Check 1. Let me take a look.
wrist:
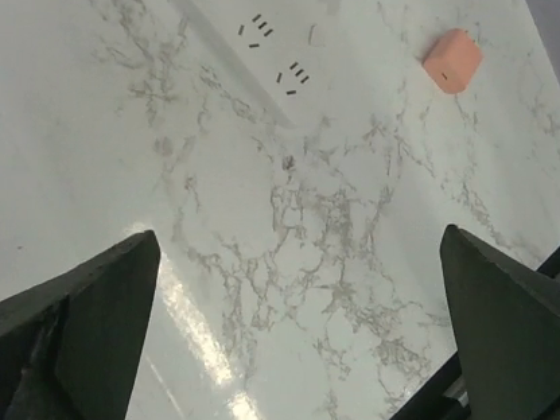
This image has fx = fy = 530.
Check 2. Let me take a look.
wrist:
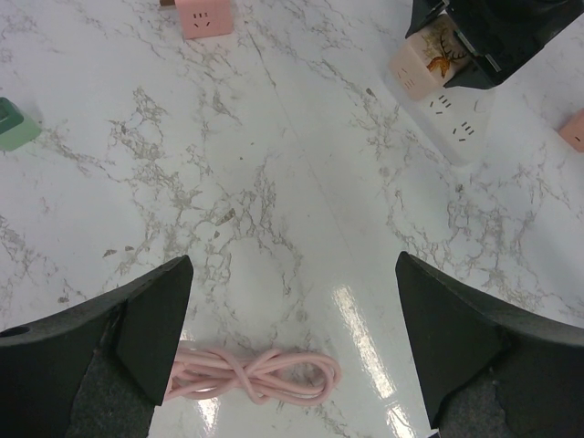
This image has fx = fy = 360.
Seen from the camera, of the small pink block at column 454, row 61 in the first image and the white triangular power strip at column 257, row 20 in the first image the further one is the small pink block.
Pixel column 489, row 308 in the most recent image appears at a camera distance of 8.9 centimeters.
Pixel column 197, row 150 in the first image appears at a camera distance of 37.3 centimeters.
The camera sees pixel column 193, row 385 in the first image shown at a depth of 36.7 centimeters.
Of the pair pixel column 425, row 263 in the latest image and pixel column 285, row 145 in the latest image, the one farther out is pixel column 285, row 145 in the latest image.
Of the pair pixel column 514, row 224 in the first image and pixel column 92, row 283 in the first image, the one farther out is pixel column 514, row 224 in the first image.
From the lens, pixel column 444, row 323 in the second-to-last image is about 47.5 centimeters away.
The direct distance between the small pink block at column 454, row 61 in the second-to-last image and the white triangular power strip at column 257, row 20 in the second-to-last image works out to 19.7 centimeters.
